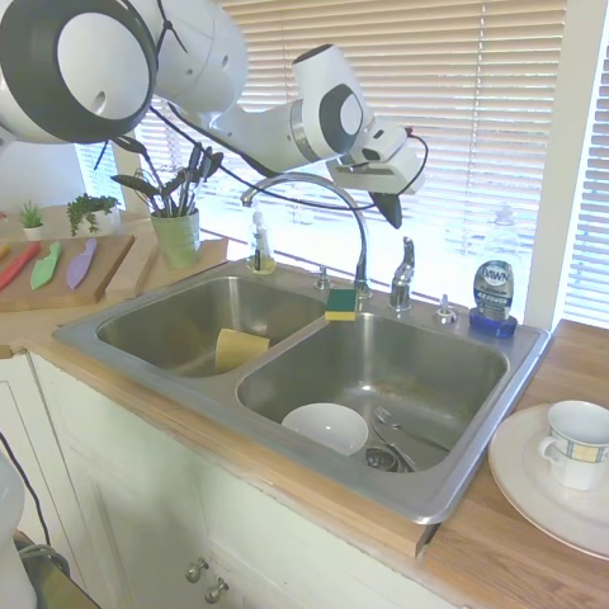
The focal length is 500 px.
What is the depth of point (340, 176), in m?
0.912
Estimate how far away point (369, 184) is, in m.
0.869
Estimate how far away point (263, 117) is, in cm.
72.6
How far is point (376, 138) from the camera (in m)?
0.778
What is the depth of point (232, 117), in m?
0.669
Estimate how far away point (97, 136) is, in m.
0.372
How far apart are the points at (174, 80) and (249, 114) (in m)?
0.243
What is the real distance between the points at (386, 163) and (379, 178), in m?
0.057
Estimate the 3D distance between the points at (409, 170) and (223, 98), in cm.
34.6
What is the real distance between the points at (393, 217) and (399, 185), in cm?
10.5
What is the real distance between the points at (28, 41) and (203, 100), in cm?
21.4
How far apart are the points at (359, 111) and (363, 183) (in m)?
0.171
